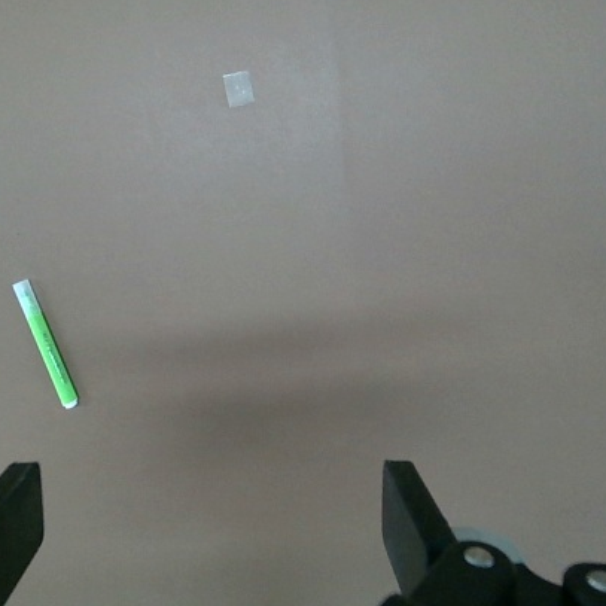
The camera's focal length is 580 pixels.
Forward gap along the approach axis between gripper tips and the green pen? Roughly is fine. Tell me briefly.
Estimated 392 millimeters.
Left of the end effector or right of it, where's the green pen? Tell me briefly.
Going by the photo, left.
